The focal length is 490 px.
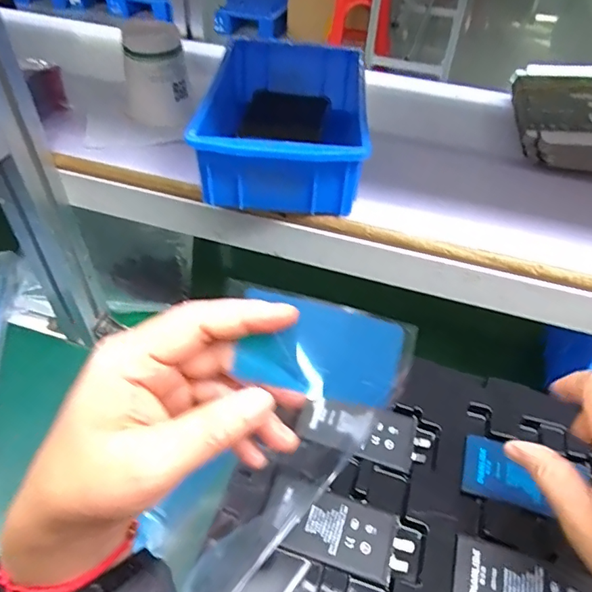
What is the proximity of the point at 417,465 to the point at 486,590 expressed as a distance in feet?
0.270

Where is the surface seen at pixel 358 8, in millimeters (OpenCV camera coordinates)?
(323, -1472, 2538)

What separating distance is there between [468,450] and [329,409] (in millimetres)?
103

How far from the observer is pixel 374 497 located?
329 millimetres

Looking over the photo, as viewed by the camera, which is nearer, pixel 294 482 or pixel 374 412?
pixel 294 482

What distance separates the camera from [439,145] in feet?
1.714

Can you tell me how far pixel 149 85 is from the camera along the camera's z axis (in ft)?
1.536

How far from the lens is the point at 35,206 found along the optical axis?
44.3 centimetres

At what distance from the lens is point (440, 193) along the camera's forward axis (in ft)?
1.759

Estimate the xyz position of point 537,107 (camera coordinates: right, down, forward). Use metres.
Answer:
(0.231, -0.179, 0.471)

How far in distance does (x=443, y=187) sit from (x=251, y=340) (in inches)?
15.11

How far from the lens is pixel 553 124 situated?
0.445m

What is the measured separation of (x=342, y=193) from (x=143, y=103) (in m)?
0.241

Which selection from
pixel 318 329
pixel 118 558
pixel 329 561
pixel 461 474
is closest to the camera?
pixel 318 329

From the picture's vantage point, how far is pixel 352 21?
2597 millimetres

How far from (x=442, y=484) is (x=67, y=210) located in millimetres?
408

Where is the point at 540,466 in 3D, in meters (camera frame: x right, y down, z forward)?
(0.131, 0.092, 0.263)

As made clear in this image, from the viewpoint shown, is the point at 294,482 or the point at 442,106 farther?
the point at 442,106

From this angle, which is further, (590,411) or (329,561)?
(329,561)

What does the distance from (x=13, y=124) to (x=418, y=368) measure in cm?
37.1

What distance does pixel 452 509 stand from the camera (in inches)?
12.80

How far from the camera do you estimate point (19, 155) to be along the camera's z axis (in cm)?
40.4

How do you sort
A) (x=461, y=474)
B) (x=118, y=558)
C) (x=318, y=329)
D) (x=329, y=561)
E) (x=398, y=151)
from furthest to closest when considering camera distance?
(x=398, y=151) > (x=461, y=474) > (x=329, y=561) > (x=118, y=558) > (x=318, y=329)
